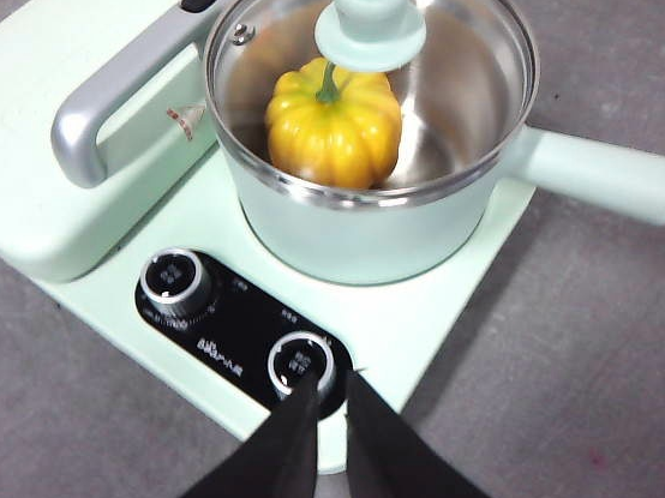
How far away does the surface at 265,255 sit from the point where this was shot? 31.5 centimeters.
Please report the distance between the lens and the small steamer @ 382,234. 25.0 centimeters.
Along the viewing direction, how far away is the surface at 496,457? 31.0 centimeters.
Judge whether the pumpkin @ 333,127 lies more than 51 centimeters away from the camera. Nope.
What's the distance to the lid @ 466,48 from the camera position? 28.4 centimeters.
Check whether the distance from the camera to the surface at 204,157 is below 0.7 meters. Yep.
